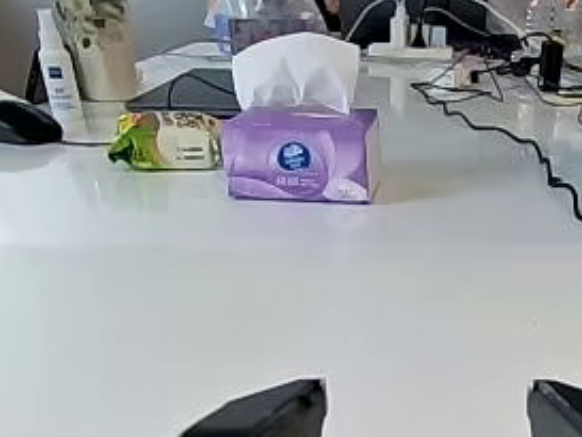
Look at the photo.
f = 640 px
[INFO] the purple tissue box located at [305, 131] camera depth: 0.582 m.
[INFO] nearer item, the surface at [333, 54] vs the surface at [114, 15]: The surface at [333, 54].
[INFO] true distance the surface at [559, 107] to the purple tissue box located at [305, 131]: 0.544 m.
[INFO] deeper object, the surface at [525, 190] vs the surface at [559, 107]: The surface at [559, 107].
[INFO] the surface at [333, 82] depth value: 0.609 m.
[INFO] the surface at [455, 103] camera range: 1.000 m.
